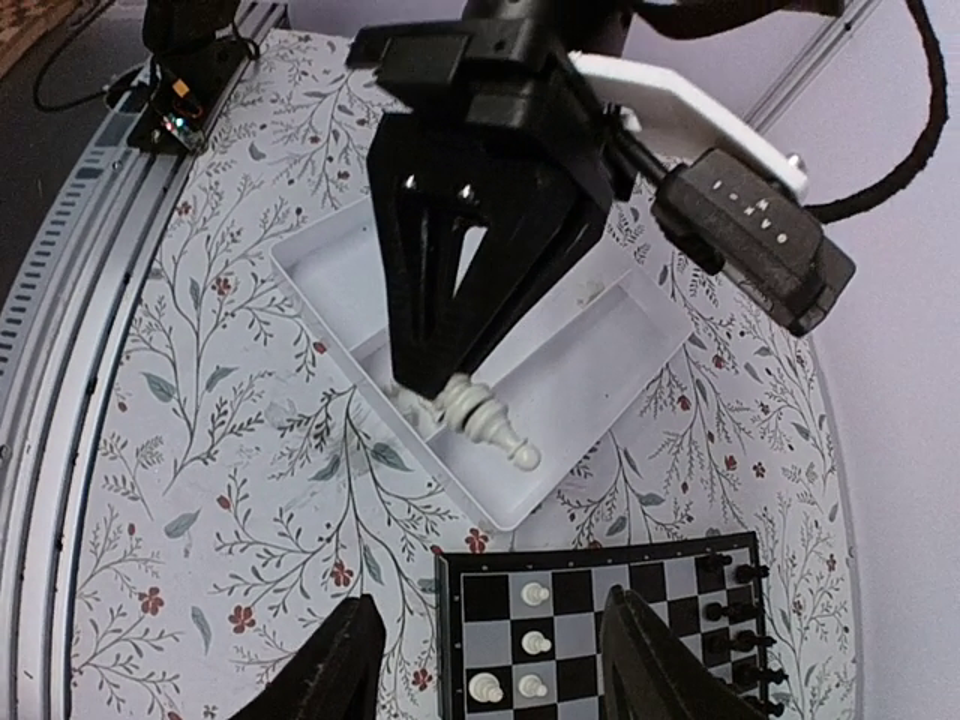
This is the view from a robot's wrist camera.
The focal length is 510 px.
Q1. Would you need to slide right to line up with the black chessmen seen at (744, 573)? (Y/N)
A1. Y

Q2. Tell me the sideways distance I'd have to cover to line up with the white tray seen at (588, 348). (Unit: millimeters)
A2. 92 millimeters to the right

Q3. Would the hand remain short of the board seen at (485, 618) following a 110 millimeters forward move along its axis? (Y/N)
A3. Y

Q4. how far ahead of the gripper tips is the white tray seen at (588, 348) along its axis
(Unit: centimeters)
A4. around 33.4 centimeters

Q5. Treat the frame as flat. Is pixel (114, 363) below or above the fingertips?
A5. above

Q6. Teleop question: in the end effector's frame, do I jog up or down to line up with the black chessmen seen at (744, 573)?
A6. down

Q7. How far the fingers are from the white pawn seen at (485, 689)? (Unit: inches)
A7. around 9.4 inches

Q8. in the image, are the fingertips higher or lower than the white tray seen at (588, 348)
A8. lower

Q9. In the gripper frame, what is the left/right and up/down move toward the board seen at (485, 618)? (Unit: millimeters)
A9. 1 millimeter to the right, 195 millimeters down

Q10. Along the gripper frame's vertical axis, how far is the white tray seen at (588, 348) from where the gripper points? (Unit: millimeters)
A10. 92 millimeters down

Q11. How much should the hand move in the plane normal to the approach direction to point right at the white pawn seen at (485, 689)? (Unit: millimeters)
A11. 1 millimeter to the right and 218 millimeters down

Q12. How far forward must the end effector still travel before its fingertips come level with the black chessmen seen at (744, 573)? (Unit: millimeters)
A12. around 187 millimeters

